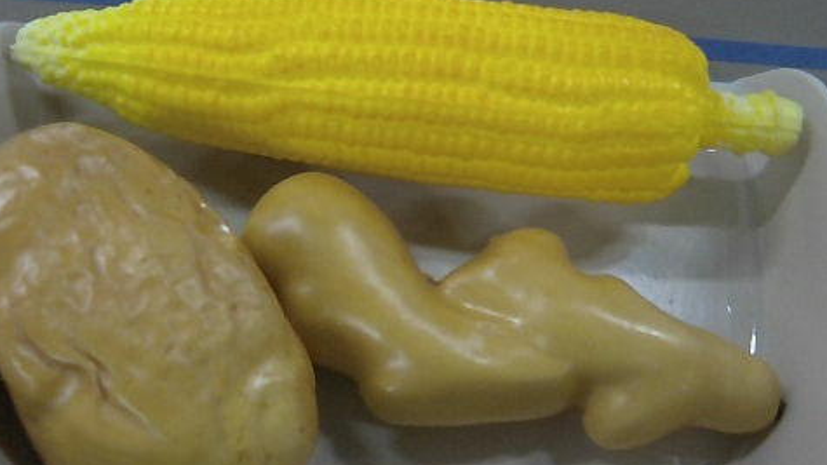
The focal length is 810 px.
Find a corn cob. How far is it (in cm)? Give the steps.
Location: (430, 87)
Opposite edges: (15, 43), (799, 128)
Size in pixels = √((799 − 15)² + (128 − 43)²) = 789 px
Physical size ≈ 19.8 cm
Distance = focal length × physical size ÷ size in pixels = 810 × 19.8 ÷ 789 = 20.3 cm
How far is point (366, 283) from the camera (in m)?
0.18
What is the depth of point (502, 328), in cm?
18.1
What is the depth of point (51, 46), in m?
0.19
